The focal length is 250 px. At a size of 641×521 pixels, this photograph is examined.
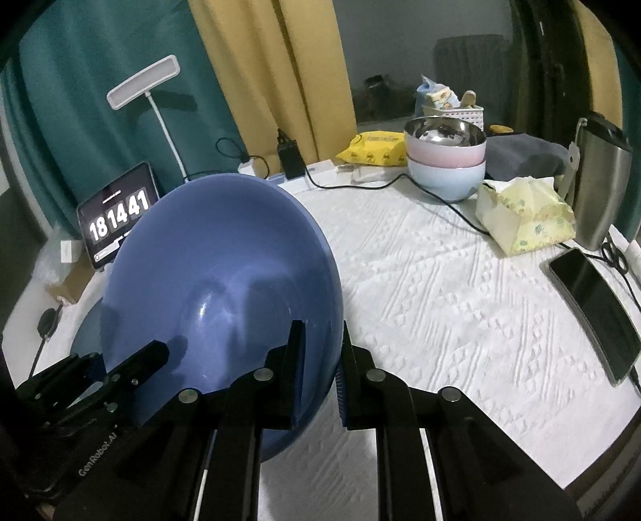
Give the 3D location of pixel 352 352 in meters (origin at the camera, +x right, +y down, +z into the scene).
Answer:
(0.013, 0.035, 0.091)

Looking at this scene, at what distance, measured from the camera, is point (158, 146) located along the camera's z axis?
1.346 ft

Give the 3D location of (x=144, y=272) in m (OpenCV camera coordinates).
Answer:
(-0.128, 0.008, 0.149)

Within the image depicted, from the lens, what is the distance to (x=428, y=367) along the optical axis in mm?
168

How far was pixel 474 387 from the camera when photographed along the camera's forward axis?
0.142 meters

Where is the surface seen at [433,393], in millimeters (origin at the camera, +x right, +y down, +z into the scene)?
(39, 45, 68)

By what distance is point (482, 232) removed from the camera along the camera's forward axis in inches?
9.69

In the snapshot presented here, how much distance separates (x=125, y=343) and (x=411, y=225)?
0.326 metres

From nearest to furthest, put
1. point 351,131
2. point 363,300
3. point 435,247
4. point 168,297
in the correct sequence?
1. point 168,297
2. point 363,300
3. point 435,247
4. point 351,131

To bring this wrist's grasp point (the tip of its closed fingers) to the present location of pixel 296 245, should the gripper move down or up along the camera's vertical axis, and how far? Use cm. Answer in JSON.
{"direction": "up", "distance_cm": 4.5}

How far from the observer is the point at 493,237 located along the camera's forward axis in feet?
0.762

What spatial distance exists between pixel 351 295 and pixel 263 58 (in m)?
0.444

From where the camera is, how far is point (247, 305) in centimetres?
18.2

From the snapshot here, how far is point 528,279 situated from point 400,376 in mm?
172

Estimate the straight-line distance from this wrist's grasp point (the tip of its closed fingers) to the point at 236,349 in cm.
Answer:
8.3

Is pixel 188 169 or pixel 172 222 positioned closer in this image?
pixel 172 222

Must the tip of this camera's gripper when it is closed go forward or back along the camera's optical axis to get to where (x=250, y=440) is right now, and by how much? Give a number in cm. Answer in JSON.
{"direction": "back", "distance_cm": 8.0}

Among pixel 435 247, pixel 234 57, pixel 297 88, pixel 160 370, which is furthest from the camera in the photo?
pixel 297 88

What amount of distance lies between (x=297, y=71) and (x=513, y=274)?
1.560ft

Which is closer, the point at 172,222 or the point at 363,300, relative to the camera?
the point at 172,222

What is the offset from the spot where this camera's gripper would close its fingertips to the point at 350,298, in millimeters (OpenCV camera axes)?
(31, 0, 114)

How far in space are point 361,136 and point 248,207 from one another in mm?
373

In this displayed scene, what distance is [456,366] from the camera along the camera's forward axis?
160 millimetres

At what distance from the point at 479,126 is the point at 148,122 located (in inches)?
25.52

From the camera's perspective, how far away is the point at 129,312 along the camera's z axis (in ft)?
0.457

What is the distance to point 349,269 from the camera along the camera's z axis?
0.273 m

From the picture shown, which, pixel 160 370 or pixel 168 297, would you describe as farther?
pixel 168 297
